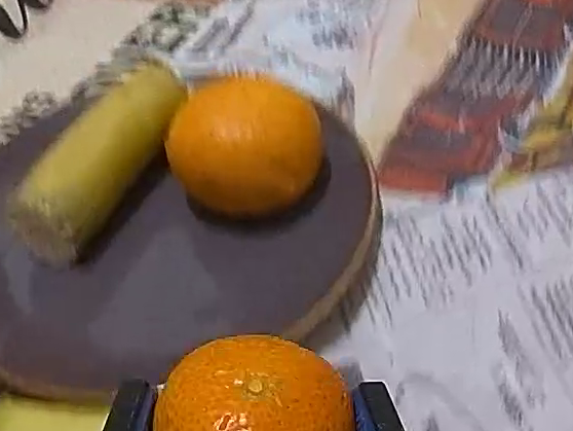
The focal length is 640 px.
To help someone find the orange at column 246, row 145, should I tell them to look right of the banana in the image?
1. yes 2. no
1.
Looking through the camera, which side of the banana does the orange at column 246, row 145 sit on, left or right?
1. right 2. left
1.
